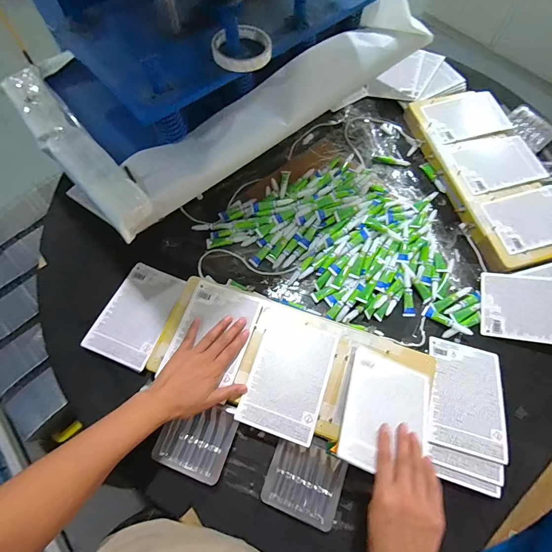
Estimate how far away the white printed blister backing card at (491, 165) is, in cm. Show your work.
Edges: (455, 174), (534, 154)
Real size ≈ 16.8 cm
Size in the image = sqrt((534 - 455)^2 + (174 - 154)^2) = 81 px
Focal length ≈ 330 px
Distance = focal length * real size / size in the image = 330 * 16.8 / 81 = 68.4 cm
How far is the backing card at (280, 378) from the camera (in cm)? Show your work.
Edges: (310, 325), (270, 433)
Real size ≈ 17.8 cm
Size in the image = sqrt((310 - 270)^2 + (433 - 325)^2) = 115 px
Distance = focal length * real size / size in the image = 330 * 17.8 / 115 = 51.1 cm
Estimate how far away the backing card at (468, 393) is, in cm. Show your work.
Edges: (430, 337), (507, 464)
Real size ≈ 23.5 cm
Size in the image = sqrt((507 - 430)^2 + (464 - 337)^2) = 149 px
Distance = focal length * real size / size in the image = 330 * 23.5 / 149 = 52.0 cm
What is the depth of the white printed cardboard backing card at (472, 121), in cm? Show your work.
Edges: (425, 130), (505, 112)
Real size ≈ 17.9 cm
Size in the image = sqrt((505 - 425)^2 + (130 - 112)^2) = 82 px
Distance = focal length * real size / size in the image = 330 * 17.9 / 82 = 72.0 cm
